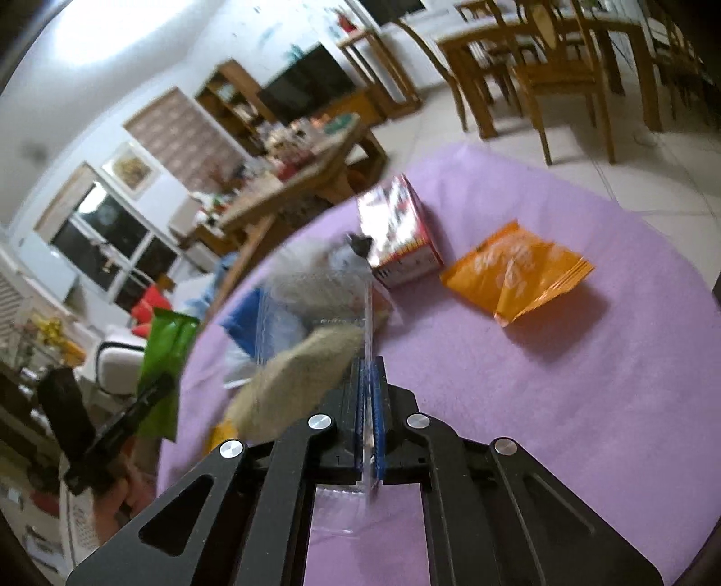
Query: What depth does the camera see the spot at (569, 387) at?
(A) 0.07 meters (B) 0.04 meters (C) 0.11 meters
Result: (C)
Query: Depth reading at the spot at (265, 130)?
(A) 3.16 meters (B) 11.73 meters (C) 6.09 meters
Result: (A)
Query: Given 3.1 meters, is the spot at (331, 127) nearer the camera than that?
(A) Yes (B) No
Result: (A)
